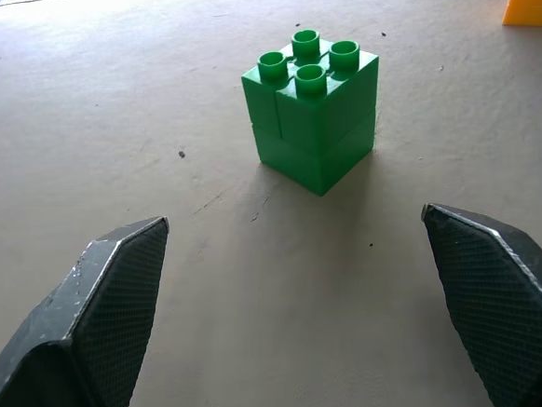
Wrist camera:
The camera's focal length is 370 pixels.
Prompt: What's the distance to the green cube at (x=309, y=111) from the camera position? Roughly is fine. Say it as you would aloud.
Response: eleven centimetres

Prompt: Assess if pixel (x=244, y=221) is at a larger distance from the camera than pixel (x=371, y=379). (yes/no)
Response: yes

Prompt: Pixel (x=248, y=181) or pixel (x=404, y=56), farther from camera?
Response: pixel (x=404, y=56)

Prompt: Determine whether pixel (x=536, y=20) is positioned farther from the camera than pixel (x=401, y=360). (yes/no)
Response: yes

